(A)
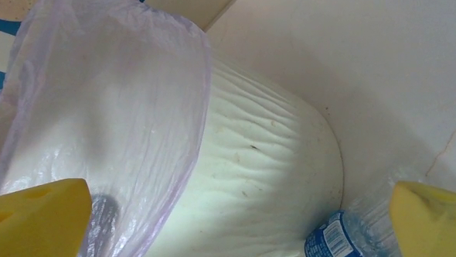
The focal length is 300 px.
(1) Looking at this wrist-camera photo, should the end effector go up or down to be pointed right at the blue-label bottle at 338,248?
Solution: down
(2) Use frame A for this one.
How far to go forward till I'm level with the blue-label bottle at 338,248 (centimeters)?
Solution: 9.2 centimetres
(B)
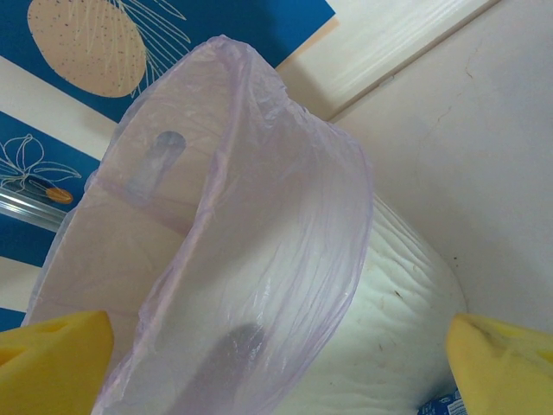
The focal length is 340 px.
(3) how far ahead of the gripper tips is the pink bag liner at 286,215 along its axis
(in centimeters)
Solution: 5.0 centimetres
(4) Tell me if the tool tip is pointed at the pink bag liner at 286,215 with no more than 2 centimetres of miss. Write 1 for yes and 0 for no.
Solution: 1
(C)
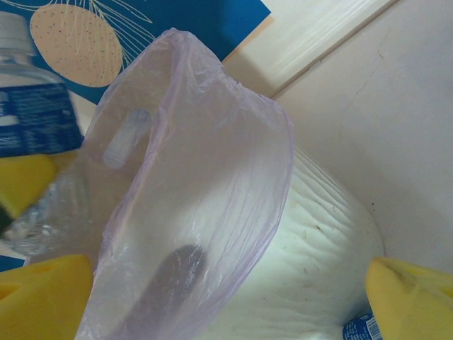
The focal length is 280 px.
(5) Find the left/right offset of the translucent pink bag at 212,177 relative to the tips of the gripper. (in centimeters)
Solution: 0.8 centimetres to the left
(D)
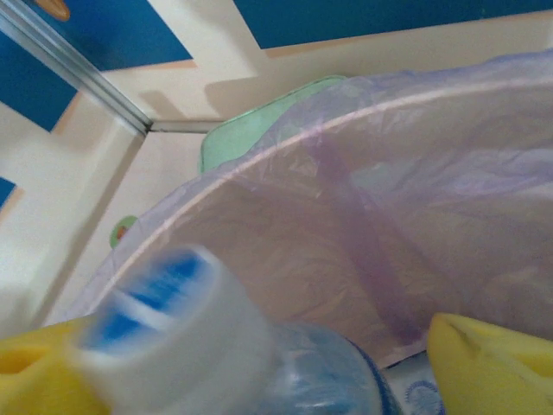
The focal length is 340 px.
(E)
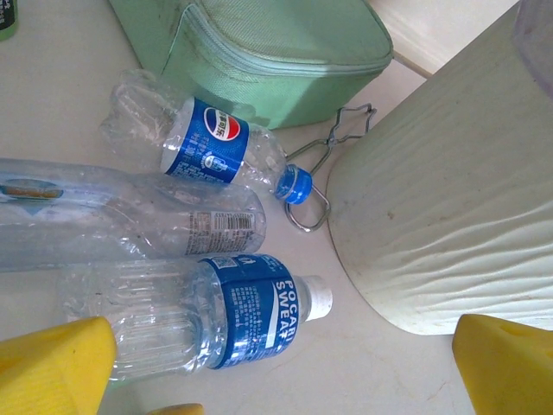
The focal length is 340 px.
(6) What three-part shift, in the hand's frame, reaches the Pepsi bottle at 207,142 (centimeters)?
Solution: 4.7 centimetres to the left, 1.5 centimetres up, 14.4 centimetres forward
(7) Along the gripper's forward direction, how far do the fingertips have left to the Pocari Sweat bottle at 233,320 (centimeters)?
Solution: 6.0 centimetres
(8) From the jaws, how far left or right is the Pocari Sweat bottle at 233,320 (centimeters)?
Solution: 2.4 centimetres to the left
